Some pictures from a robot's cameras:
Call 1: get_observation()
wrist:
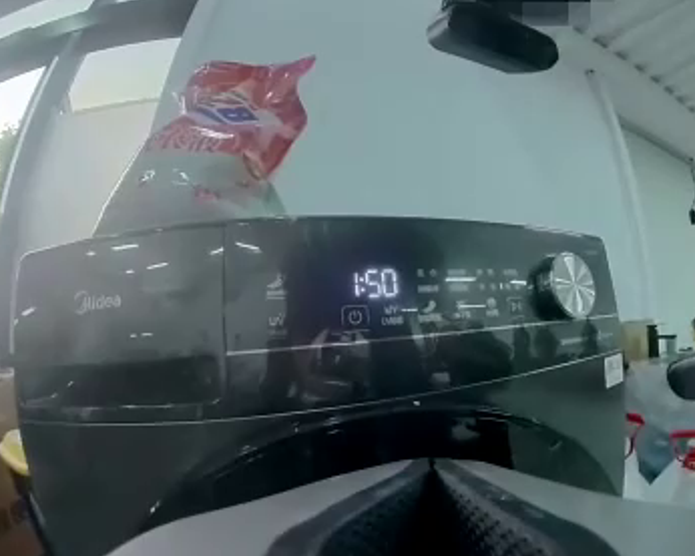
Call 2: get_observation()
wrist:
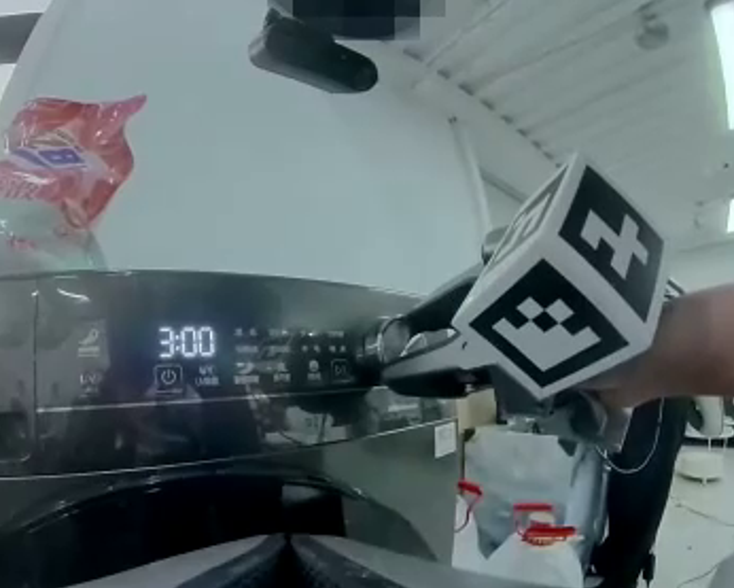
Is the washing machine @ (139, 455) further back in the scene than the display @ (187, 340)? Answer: No.
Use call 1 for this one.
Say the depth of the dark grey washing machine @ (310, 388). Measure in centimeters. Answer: About 20.6 centimeters.
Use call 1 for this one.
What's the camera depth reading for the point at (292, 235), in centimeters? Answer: About 23.9 centimeters.
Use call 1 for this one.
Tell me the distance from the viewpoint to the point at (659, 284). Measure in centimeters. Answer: About 154.3 centimeters.
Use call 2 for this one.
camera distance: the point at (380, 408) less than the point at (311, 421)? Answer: No.
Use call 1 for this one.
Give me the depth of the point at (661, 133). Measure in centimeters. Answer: About 174.6 centimeters.
